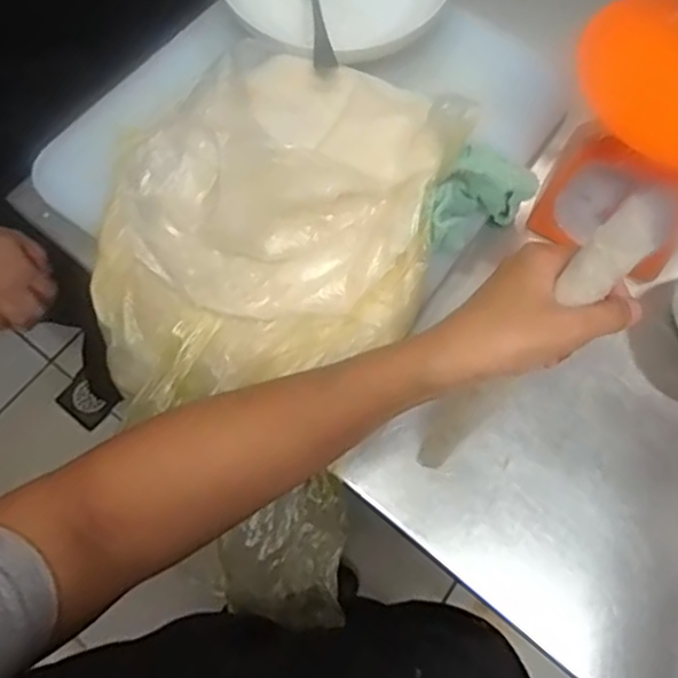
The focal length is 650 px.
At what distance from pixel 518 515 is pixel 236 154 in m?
0.338

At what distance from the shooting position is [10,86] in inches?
30.06

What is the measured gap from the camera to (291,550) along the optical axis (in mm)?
524

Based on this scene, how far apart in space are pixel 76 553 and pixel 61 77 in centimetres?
64.7

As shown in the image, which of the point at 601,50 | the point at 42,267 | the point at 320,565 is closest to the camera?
the point at 601,50

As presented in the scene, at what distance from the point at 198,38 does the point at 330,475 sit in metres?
0.413

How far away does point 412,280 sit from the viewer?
0.489m

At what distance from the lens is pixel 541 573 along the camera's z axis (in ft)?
1.592

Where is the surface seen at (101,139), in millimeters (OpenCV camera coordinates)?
(-209, -182, 590)

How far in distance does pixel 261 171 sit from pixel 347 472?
233 mm

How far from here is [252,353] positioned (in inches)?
19.12

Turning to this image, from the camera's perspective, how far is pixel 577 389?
50.6 cm

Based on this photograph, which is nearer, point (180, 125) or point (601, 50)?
point (601, 50)

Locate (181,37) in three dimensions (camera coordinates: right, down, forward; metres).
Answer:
(-0.148, -0.288, 0.600)

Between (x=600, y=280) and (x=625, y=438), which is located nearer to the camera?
(x=600, y=280)

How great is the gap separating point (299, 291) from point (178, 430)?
0.162 metres

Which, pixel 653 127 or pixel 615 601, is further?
pixel 615 601

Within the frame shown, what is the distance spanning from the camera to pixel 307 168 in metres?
0.484

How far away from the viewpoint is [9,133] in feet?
2.633

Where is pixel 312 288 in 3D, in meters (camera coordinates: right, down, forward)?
(-0.018, -0.041, 0.488)

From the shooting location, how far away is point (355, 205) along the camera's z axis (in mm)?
498

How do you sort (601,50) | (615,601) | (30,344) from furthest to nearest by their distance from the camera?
(30,344) > (615,601) > (601,50)

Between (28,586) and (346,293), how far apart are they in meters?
0.257
